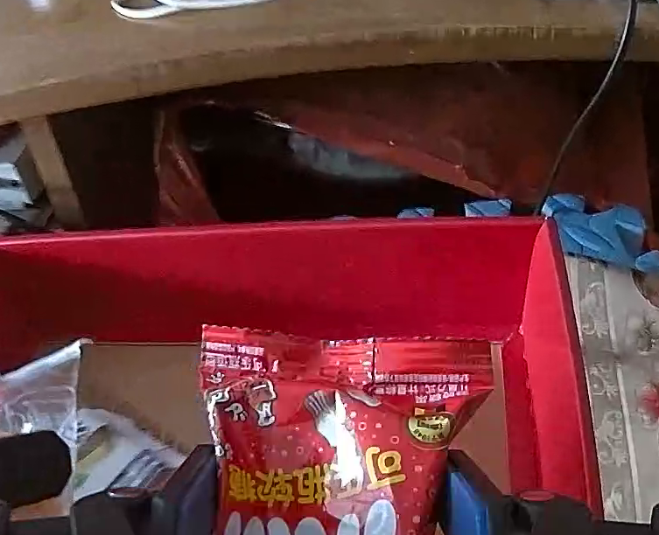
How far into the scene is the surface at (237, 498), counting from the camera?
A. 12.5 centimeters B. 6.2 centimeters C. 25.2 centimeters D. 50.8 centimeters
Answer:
A
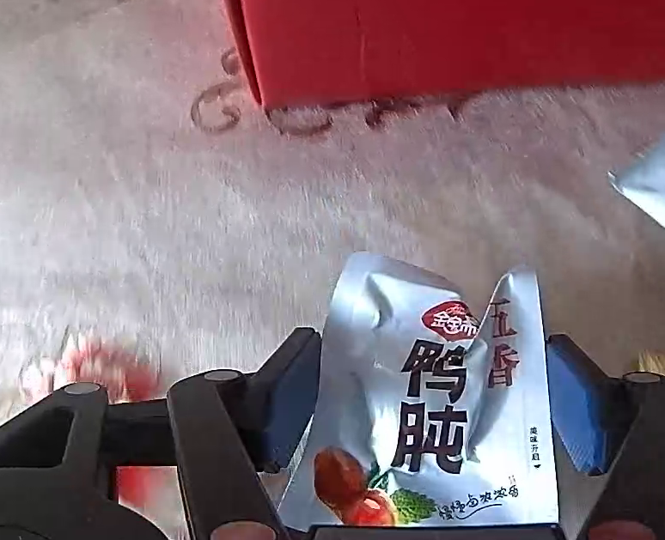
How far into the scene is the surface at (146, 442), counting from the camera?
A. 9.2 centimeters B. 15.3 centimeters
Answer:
A
